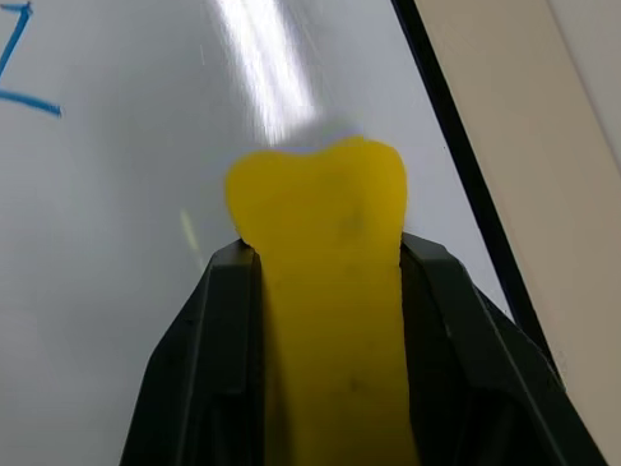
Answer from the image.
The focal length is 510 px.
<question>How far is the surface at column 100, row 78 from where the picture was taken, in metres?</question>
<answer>0.12 m</answer>
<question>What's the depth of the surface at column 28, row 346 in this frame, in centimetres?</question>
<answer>12 cm</answer>
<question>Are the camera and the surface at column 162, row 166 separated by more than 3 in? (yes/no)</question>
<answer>yes</answer>
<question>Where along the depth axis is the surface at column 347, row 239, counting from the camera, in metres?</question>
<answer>0.09 m</answer>
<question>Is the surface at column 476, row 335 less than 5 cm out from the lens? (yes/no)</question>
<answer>no</answer>
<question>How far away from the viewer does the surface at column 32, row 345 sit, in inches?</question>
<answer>5 in</answer>
